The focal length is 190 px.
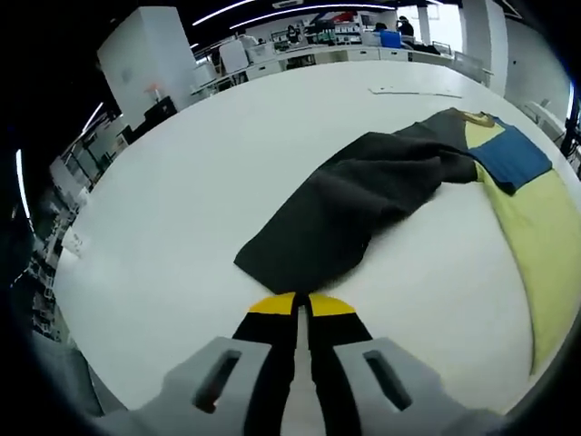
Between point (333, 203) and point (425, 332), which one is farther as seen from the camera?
point (333, 203)

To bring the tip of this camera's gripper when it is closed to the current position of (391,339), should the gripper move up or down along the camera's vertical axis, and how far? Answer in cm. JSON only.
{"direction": "down", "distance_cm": 3.3}

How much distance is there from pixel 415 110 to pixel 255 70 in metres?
2.028

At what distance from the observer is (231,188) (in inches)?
9.15

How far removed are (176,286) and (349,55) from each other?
2408 millimetres

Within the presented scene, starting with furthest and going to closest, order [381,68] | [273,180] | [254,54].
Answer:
1. [254,54]
2. [381,68]
3. [273,180]

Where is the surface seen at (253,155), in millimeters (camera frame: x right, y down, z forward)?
(-67, -87, 269)

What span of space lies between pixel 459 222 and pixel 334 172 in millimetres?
136

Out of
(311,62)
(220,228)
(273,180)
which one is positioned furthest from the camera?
(311,62)

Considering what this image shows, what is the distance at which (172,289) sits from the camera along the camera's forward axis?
159 millimetres

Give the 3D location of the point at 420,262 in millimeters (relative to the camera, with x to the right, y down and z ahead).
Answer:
(95, 37, 125)

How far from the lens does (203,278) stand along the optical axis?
160 millimetres

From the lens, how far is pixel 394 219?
155mm

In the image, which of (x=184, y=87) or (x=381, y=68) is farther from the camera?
(x=184, y=87)

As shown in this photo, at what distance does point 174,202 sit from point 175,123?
66.7 cm

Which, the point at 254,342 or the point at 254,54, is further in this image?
the point at 254,54

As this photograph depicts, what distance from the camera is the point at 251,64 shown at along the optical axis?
1.633 m

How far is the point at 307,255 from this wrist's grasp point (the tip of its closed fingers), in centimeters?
2.8

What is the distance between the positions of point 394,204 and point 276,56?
91.27 inches

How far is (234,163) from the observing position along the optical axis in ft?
0.889

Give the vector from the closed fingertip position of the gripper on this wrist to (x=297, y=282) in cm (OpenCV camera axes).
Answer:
(0.1, -0.1, 1.0)

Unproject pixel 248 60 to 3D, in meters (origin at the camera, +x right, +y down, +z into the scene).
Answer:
(-0.575, -1.740, 1.594)

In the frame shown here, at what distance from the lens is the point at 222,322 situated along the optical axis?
0.427 feet

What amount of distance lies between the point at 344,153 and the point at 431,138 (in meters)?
0.140

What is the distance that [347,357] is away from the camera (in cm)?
5.2

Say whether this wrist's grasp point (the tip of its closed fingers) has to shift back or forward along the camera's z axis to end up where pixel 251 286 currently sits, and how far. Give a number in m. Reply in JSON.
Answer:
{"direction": "forward", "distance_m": 0.023}

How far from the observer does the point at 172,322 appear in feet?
0.442
